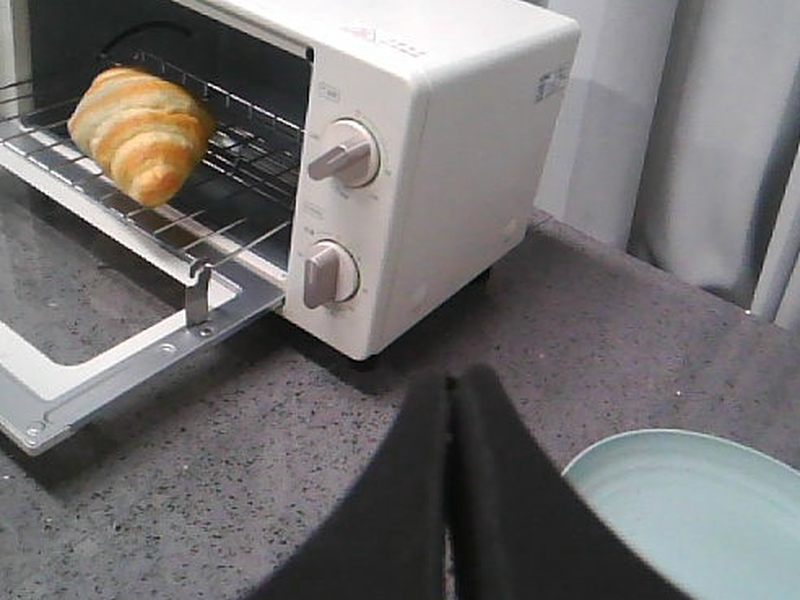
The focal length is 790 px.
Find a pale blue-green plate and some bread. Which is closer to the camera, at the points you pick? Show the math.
Pale blue-green plate: pixel (753, 539), depth ~ 43.5 cm
Bread: pixel (135, 122), depth ~ 48.2 cm
Depths: 43.5 < 48.2
Closer: pale blue-green plate
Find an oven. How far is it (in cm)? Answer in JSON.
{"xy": [381, 91], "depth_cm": 39.6}
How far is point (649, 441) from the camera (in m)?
0.459
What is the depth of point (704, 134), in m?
0.656
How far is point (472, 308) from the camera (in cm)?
57.8
